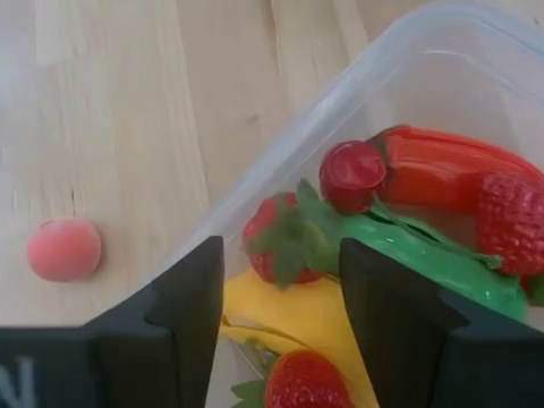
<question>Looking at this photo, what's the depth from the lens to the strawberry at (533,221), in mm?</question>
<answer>The z-distance from the camera to the strawberry at (533,221) is 111 mm.</answer>
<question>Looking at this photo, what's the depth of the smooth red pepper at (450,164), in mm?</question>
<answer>The z-distance from the camera to the smooth red pepper at (450,164) is 131 mm.</answer>
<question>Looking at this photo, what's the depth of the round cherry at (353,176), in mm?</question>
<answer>The z-distance from the camera to the round cherry at (353,176) is 129 mm.</answer>
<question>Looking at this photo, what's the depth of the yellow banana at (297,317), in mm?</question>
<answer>The z-distance from the camera to the yellow banana at (297,317) is 128 mm.</answer>
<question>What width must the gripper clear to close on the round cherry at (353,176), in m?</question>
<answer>Measured across, the round cherry at (353,176) comes to 0.022 m.</answer>
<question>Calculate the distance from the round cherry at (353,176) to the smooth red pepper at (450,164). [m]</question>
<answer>As the crow flies, the round cherry at (353,176) to the smooth red pepper at (450,164) is 0.036 m.</answer>
